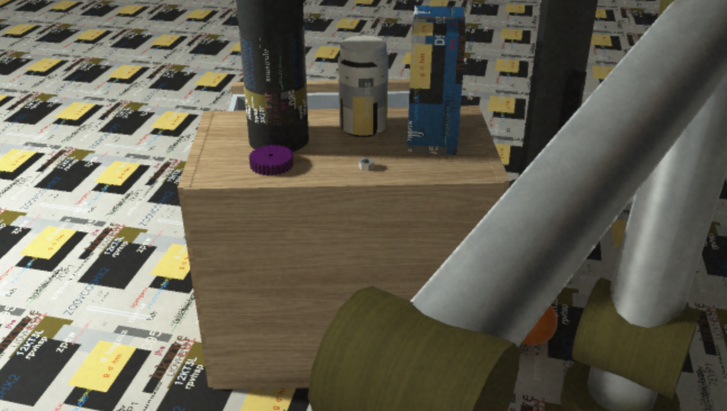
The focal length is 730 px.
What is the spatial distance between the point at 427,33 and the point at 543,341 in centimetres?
48.6

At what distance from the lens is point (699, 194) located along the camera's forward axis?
0.783 meters

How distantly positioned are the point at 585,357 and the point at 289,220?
39.2cm

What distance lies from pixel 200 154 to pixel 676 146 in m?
0.539

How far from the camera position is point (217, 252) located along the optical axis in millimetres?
866

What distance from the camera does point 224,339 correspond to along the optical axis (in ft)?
3.092

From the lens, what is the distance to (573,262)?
570mm

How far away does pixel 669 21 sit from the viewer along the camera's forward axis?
2.229 feet

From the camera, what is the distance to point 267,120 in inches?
33.89

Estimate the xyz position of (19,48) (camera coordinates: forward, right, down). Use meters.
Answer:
(2.082, -1.008, -0.459)

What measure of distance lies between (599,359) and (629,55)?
0.385 m

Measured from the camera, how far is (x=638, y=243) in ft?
2.717

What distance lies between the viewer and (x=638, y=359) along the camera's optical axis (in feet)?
2.789

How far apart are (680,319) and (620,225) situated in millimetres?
500

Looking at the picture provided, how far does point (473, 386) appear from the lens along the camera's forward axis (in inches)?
18.62

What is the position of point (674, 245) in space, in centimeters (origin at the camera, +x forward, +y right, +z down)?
(80.7, 33.7, 4.3)

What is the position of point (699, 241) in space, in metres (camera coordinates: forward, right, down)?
(0.812, 0.366, 0.040)
